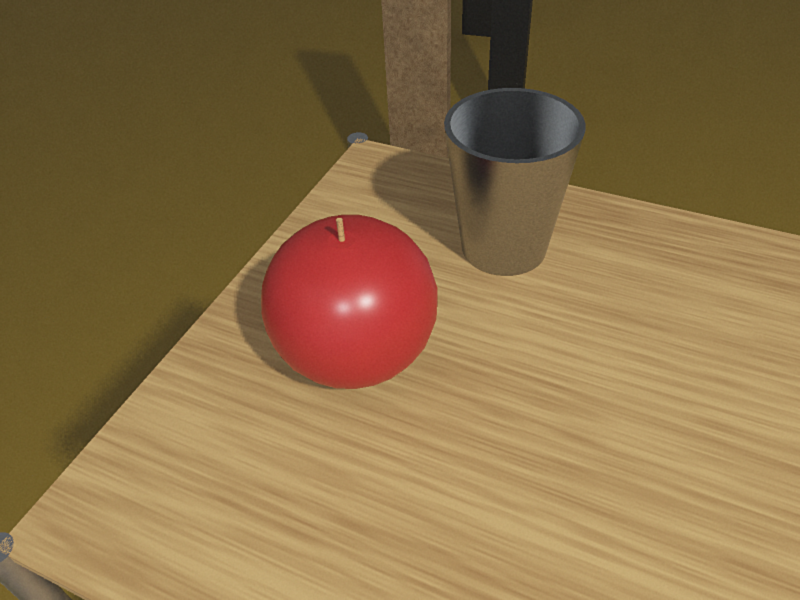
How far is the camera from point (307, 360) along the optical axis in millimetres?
282

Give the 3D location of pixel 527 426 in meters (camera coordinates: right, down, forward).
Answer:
(0.055, 0.054, 0.300)

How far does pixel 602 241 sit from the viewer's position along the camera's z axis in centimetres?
38.1

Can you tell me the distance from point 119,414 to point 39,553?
0.065 meters

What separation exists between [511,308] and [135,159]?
2549 millimetres

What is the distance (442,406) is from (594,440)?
0.216ft

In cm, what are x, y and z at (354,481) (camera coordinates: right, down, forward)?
(-1.9, 7.4, 28.5)

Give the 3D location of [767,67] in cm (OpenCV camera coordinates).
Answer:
(151.6, -95.9, 289.0)

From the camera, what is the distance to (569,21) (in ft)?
10.725

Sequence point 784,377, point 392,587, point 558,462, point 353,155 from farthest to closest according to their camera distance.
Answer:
point 353,155
point 784,377
point 558,462
point 392,587

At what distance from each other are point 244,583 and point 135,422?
9.4 centimetres

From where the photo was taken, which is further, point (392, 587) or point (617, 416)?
point (617, 416)

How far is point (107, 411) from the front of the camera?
70.96 inches

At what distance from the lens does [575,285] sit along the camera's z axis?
359mm

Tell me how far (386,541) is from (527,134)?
21.2 cm

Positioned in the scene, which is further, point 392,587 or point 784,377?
point 784,377

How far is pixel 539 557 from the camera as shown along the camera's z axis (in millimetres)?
260

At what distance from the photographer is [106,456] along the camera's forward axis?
0.980ft

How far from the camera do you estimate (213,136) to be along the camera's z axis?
8.868 ft

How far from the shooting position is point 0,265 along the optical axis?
222.4 centimetres

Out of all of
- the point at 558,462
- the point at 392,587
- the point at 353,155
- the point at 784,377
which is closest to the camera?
the point at 392,587

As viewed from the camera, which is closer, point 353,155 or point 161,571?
point 161,571

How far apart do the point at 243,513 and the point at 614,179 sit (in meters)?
2.321
